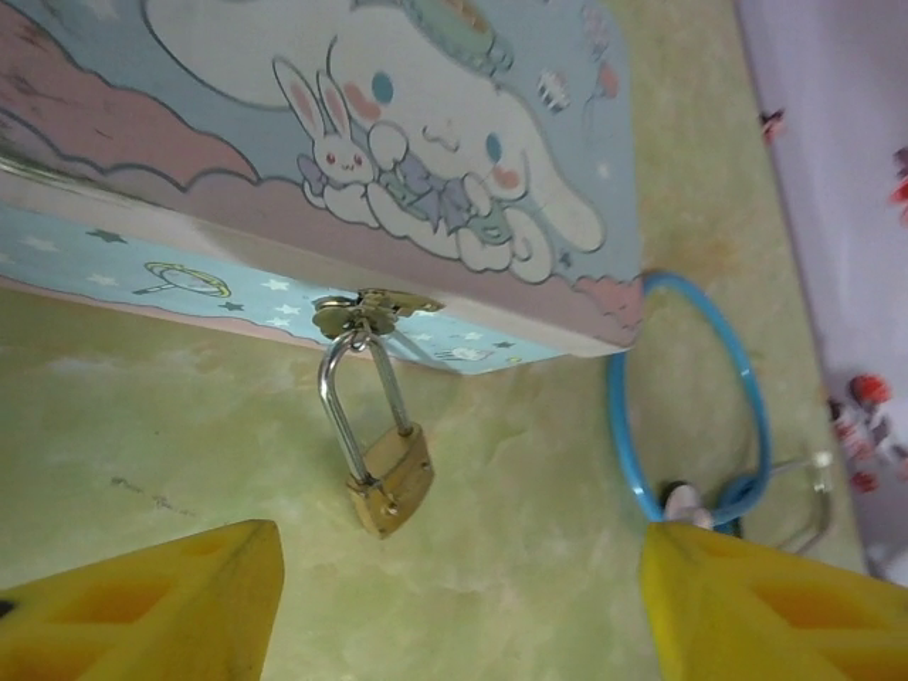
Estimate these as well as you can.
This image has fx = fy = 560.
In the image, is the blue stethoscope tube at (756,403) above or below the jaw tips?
above

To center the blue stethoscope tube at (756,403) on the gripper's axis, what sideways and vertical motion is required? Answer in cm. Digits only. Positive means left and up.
(-20.6, -15.6)

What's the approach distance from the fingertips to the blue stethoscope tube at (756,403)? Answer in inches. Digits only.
10.0

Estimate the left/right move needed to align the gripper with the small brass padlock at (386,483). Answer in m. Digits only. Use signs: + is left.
0.022

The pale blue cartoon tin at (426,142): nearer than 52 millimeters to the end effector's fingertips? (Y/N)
N

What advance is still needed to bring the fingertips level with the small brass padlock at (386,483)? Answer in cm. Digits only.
5.6

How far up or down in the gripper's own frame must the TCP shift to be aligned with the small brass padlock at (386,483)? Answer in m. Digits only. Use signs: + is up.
-0.047

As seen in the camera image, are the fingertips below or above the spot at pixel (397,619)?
above

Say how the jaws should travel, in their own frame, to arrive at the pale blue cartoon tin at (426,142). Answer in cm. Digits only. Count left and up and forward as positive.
(0.9, 4.9, 6.9)

